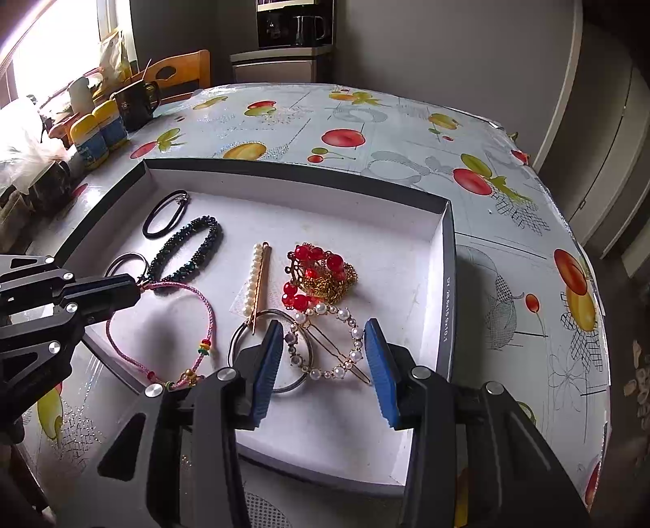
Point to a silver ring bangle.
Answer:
(238,336)

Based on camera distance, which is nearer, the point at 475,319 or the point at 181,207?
the point at 475,319

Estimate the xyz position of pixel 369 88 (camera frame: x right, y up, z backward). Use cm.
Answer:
(24.7, 93.4, -105.4)

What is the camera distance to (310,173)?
0.169m

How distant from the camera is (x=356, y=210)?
179 mm

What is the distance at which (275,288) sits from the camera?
0.501 feet

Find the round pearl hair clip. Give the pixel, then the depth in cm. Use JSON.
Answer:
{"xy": [345, 345], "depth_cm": 13.1}

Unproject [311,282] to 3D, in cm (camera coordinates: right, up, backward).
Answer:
(-0.6, -0.9, -13.6)

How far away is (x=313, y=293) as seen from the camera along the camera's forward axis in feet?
0.458

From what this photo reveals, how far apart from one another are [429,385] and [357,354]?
5.6cm

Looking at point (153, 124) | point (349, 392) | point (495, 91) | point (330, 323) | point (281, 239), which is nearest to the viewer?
point (349, 392)

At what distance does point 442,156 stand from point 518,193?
112 millimetres

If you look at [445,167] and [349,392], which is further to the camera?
[445,167]

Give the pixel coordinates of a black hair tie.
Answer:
(165,213)

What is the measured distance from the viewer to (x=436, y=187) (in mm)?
225

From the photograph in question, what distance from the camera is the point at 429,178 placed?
23.5cm

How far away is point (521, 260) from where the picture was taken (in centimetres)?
17.0

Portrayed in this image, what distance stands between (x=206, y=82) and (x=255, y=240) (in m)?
0.697

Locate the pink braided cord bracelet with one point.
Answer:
[203,309]

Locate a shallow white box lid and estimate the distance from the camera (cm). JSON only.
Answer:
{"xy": [406, 228], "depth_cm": 17.4}

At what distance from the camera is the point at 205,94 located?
481 millimetres

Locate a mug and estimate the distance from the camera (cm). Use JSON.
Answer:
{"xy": [136, 102], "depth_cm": 34.8}

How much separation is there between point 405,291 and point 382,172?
0.141 meters
